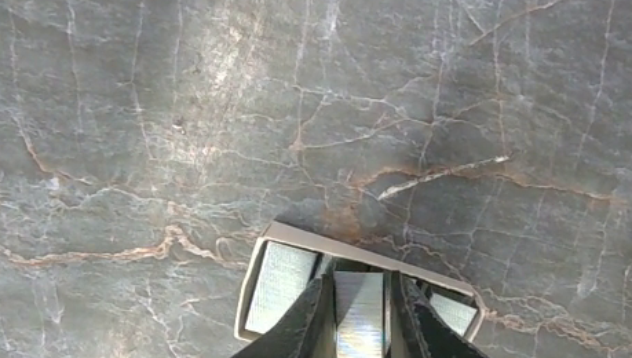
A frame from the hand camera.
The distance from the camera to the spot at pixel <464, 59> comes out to 5.4 inches.
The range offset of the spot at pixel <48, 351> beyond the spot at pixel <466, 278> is 1.1 inches.
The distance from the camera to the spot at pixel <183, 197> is 6.3 inches.
